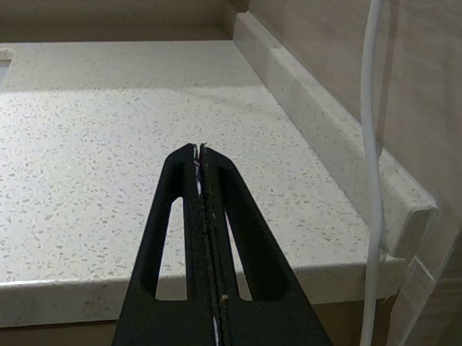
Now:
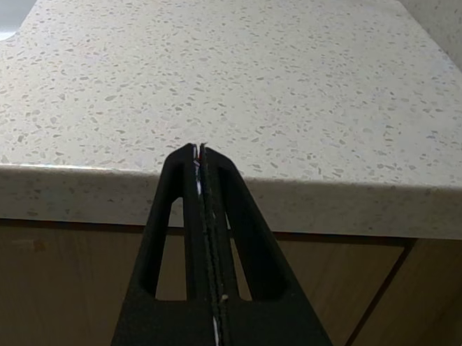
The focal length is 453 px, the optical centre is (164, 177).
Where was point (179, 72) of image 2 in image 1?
[105, 188]
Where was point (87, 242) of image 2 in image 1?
[37, 340]
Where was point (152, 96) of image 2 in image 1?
[83, 212]
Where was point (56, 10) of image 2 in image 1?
out of view
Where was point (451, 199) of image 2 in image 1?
[315, 275]
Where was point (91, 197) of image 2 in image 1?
[38, 304]
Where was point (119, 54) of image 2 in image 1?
[54, 175]
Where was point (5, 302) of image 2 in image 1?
out of view
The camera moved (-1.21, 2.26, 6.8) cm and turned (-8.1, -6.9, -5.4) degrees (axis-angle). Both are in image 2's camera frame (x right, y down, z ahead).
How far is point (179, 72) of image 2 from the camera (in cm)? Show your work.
Match in image 1: (105, 188)
Lens distortion: small
With the camera's turn undone = (105, 188) rotated by (8.1, 6.9, 5.4) degrees = (162, 121)
Parallax in y = 121 - 72 = 49 px
Pixels from centre = 121 - 177 = -56 px
Depth = (focal length * move down - pixels from centre * move ahead) / parallax = (453 * 2.26 - (-56) * 6.8) / 49 = (1023.78 - (-380.8)) / 49 = 1404.58 / 49 = 28.7 cm
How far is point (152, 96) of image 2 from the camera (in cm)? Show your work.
Match in image 1: (83, 212)
Lens distortion: small
With the camera's turn undone = (83, 212) rotated by (8.1, 6.9, 5.4) degrees = (138, 143)
Parallax in y = 143 - 96 = 47 px
Pixels from centre = 143 - 177 = -34 px
Depth = (focal length * move down - pixels from centre * move ahead) / parallax = (453 * 2.26 - (-34) * 6.8) / 47 = (1023.78 - (-231.2)) / 47 = 1254.98 / 47 = 26.7 cm
